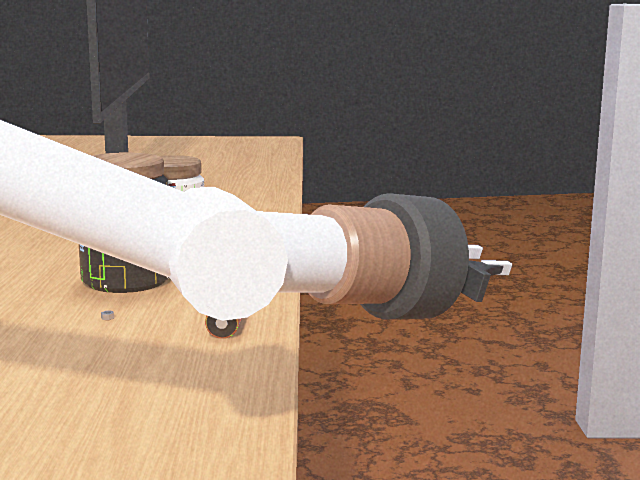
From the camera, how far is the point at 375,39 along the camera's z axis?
4.427m

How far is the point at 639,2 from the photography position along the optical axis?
4665 mm

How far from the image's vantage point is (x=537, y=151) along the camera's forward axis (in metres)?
4.746

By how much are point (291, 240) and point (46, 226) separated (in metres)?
0.124

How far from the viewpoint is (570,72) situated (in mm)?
4679

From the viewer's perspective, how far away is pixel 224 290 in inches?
17.98

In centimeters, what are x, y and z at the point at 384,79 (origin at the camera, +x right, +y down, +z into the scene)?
(31.3, -77.9, 448.4)

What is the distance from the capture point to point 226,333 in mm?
710

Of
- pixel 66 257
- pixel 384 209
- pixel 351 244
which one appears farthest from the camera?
pixel 66 257

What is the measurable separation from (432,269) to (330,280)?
0.062m

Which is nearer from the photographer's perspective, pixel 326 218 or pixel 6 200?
pixel 6 200

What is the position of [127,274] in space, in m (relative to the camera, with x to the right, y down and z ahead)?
(-0.169, 0.030, 0.813)

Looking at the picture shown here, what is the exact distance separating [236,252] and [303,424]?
5.754 feet

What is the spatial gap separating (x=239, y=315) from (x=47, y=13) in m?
3.948

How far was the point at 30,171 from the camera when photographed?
0.441m

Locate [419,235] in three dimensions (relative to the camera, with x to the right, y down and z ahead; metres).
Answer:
(0.057, -0.003, 0.529)

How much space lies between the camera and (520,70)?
462.0cm

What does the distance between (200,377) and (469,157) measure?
4.155m

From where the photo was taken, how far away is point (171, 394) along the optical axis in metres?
0.610

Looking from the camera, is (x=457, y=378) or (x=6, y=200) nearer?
(x=6, y=200)

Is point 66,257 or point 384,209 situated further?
point 66,257

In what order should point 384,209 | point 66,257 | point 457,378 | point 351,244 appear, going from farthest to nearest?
point 457,378 > point 66,257 > point 384,209 > point 351,244

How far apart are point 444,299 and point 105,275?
0.375 m
